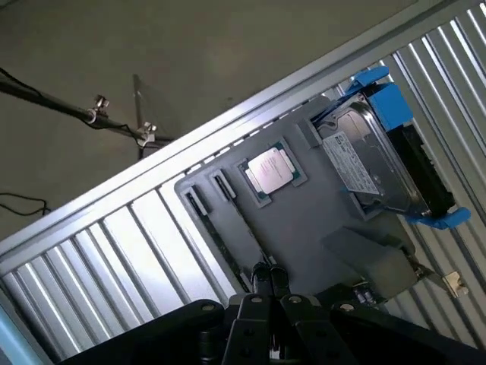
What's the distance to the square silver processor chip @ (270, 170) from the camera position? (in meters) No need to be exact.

It's 0.33 m away.

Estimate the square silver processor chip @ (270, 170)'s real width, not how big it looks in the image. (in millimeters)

Best guess: 49 mm.

